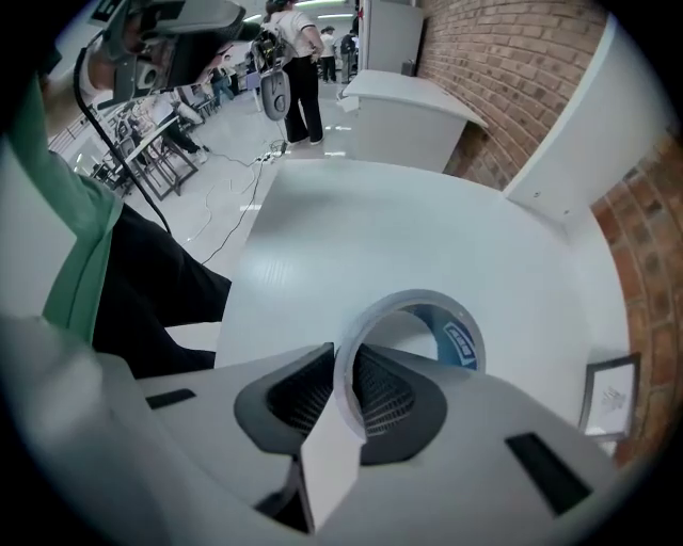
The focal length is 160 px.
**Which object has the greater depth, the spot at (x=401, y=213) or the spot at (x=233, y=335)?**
spot at (x=401, y=213)

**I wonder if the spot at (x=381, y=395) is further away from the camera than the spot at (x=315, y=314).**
no

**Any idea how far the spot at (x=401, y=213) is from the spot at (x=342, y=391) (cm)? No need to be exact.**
18

